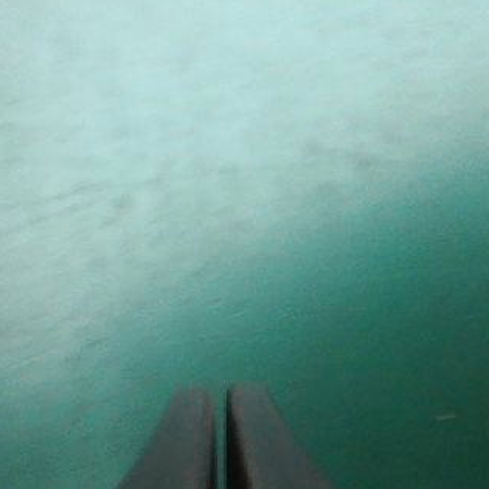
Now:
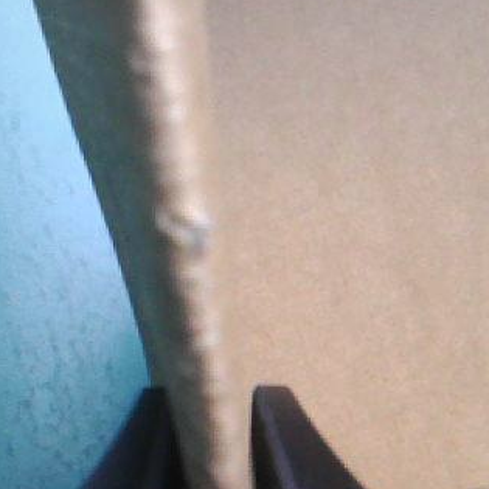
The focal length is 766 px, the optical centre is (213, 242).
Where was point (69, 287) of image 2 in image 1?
[194, 86]
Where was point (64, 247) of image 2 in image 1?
[191, 34]
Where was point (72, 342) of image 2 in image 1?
[195, 155]
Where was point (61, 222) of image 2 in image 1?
[189, 1]
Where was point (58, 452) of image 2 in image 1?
[170, 290]
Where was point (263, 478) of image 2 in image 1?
on the gripper
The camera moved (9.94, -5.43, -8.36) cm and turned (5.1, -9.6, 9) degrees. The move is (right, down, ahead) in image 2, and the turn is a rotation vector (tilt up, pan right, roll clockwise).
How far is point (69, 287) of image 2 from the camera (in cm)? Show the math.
Same point in image 1: (194, 86)
Lens distortion: small
Corrected for the turn = (194, 86) rotated by (-5.1, 9.6, -9) degrees = (303, 150)
Shift in x = 303 - 69 = 234 px
Pixels from centre = 303 - 213 = 90 px
Depth = (focal length × move right - pixels from centre × move ahead) / shift = (766 × 9.94 - 90 × (-8.36)) / 234 = (7614.04 - (-752.4)) / 234 = 8366.44 / 234 = 35.8 cm
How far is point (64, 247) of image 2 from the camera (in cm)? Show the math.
Same point in image 1: (191, 34)
Lens distortion: small
Corrected for the turn = (191, 34) rotated by (-5.1, 9.6, -9) degrees = (292, 100)
Shift in x = 292 - 64 = 228 px
Pixels from centre = 292 - 213 = 79 px
Depth = (focal length × move right - pixels from centre × move ahead) / shift = (766 × 9.94 - 79 × (-8.36)) / 228 = (7614.04 - (-660.44)) / 228 = 8274.48 / 228 = 36.3 cm
